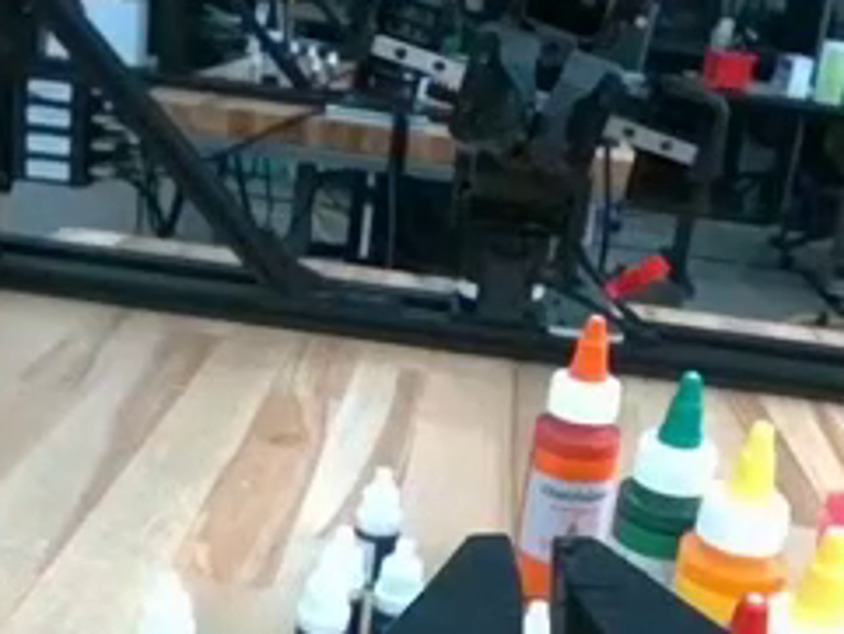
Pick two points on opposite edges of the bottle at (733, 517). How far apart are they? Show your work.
True span ≈ 2.8 cm
Opposite edges: (704, 501), (784, 545)
Span in pixels = sqrt((784 - 704)^2 + (545 - 501)^2) = 91 px
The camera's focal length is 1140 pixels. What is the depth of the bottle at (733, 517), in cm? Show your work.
Depth = focal length * true span / span in pixels = 1140 * 2.8 / 91 = 35.1 cm
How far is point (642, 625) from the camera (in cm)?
8.5
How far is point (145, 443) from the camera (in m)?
0.567
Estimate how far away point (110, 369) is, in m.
0.654
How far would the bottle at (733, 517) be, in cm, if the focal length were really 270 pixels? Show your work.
Depth = focal length * true span / span in pixels = 270 * 2.8 / 91 = 8.3 cm
